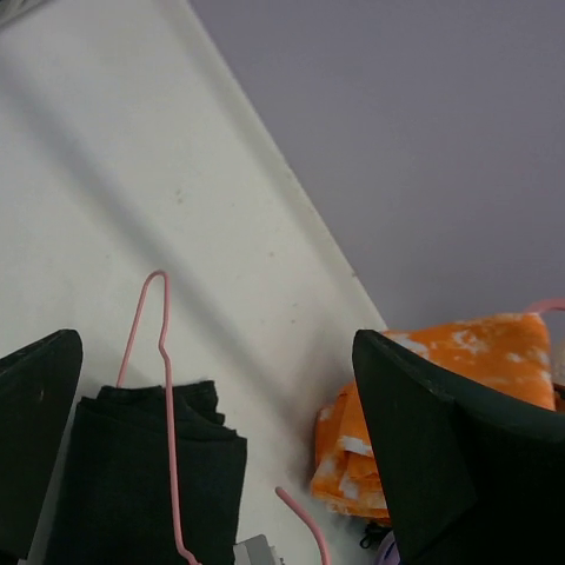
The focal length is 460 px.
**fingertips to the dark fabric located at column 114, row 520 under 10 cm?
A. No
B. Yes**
A

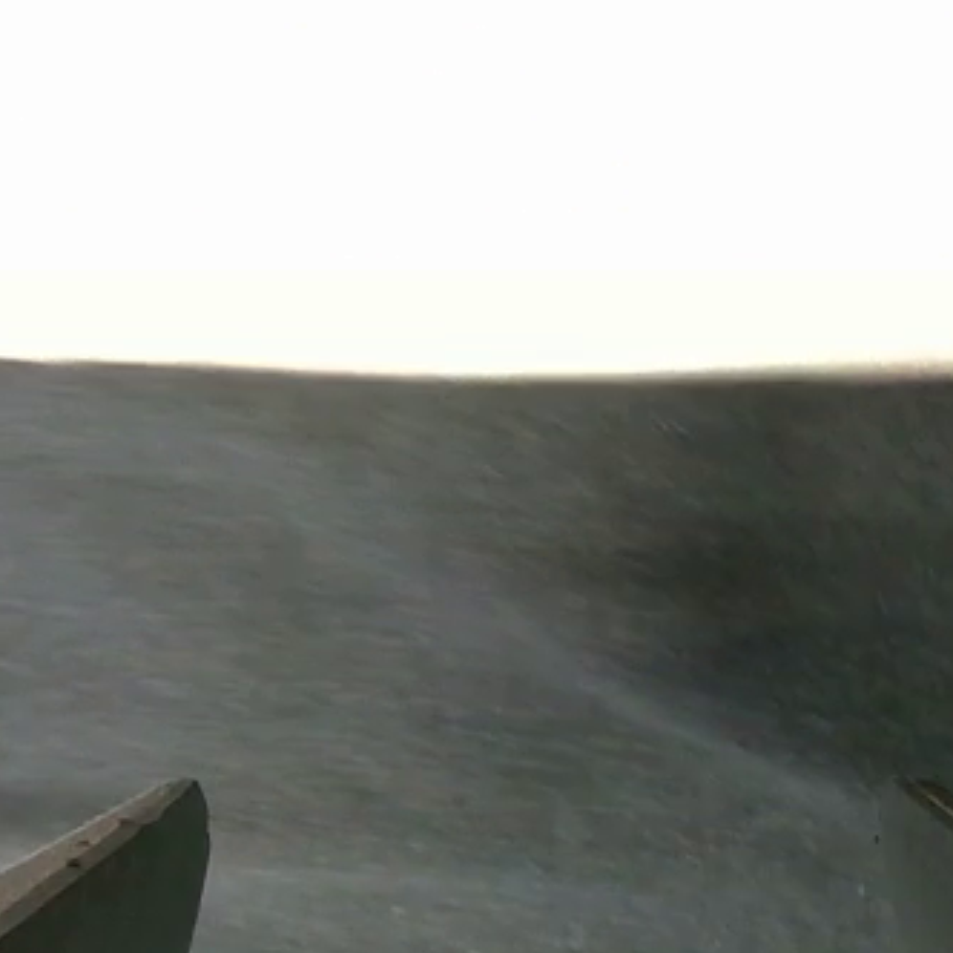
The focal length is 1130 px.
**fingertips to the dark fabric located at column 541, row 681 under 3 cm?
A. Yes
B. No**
B

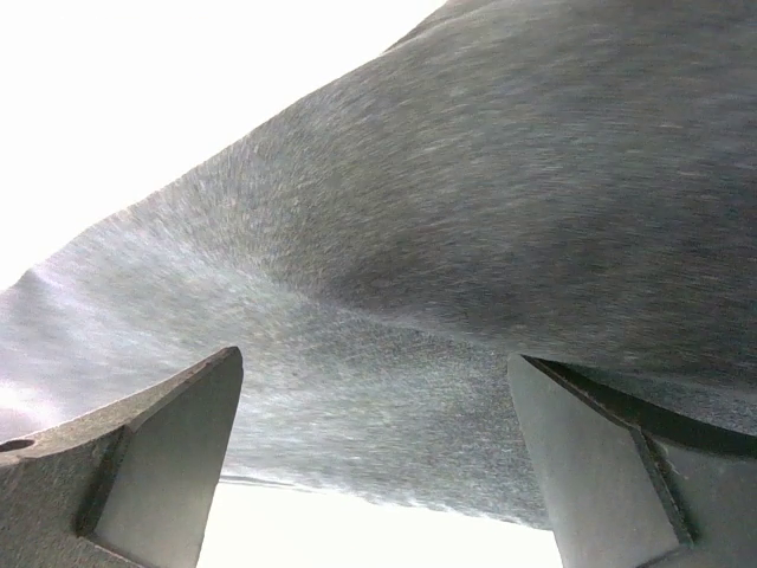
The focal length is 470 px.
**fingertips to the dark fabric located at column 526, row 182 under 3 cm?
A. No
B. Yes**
A

